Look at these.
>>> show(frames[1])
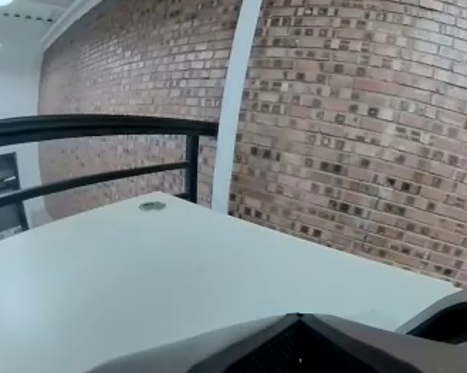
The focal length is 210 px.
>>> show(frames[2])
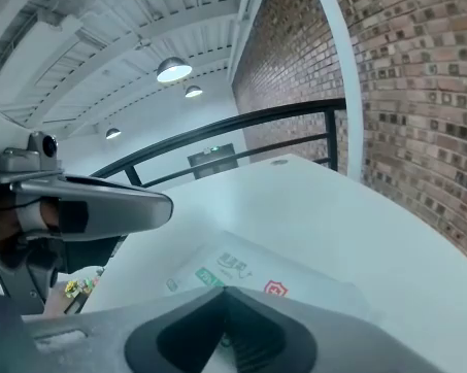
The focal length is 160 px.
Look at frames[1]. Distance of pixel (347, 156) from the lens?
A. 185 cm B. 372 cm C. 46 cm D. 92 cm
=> D
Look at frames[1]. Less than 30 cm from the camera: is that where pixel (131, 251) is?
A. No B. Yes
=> A
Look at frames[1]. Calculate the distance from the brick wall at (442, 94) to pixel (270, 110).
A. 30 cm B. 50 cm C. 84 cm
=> C
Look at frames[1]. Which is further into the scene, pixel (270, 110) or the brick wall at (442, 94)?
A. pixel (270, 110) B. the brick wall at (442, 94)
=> A
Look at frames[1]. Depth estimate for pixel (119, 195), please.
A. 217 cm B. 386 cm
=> A
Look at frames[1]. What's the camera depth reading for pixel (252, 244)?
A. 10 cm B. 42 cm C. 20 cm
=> B
